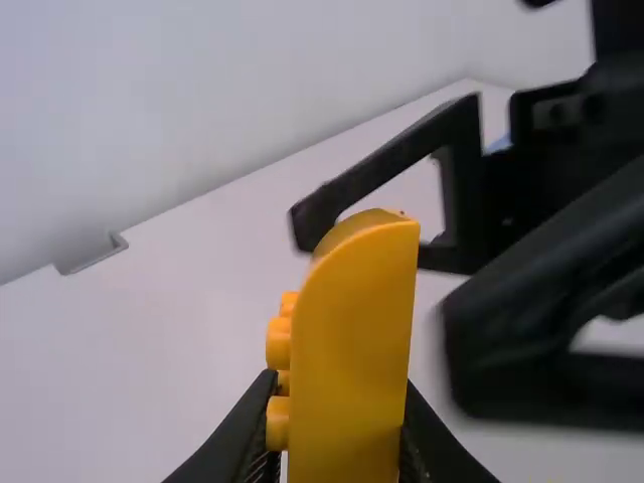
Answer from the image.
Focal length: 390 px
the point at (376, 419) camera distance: 65 mm
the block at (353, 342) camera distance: 64 mm
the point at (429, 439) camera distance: 61 mm
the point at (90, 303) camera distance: 344 mm
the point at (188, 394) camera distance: 280 mm
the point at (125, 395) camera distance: 278 mm
